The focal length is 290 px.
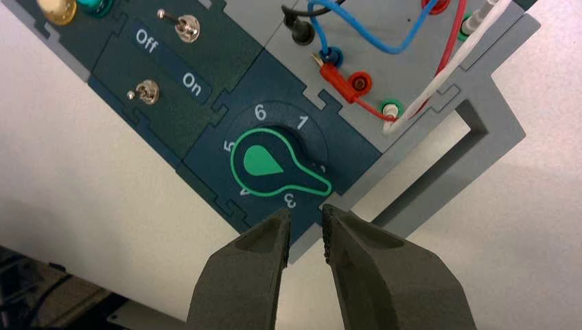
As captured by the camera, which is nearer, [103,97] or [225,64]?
[225,64]

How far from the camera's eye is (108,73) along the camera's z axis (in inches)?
8.87

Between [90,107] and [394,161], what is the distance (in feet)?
1.159

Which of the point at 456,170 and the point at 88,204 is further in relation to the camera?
the point at 88,204

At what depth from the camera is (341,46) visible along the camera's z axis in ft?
0.583

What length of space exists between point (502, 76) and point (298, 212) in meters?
0.193

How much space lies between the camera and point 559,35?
0.218 meters

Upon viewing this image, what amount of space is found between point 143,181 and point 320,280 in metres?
0.234

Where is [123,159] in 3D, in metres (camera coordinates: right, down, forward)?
(-0.200, -0.005, 0.350)

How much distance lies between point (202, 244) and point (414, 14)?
0.308m

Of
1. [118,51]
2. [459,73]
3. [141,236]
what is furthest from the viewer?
[141,236]

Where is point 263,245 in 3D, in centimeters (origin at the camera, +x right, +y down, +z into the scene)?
(-0.8, 2.6, 9.2)

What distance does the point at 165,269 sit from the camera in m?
0.369

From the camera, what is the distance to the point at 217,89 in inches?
8.02

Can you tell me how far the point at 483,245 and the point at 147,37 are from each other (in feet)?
1.055

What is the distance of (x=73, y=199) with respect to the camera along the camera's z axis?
1.267 ft

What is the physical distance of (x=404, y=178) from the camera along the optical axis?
259 millimetres

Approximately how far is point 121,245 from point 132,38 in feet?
0.917

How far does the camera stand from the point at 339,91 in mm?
165

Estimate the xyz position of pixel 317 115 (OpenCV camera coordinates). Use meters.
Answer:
(0.018, -0.031, 0.189)

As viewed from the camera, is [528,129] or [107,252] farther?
[107,252]

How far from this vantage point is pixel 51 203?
0.399 metres

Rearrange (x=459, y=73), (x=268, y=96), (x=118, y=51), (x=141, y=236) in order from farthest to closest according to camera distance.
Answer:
1. (x=141, y=236)
2. (x=118, y=51)
3. (x=268, y=96)
4. (x=459, y=73)
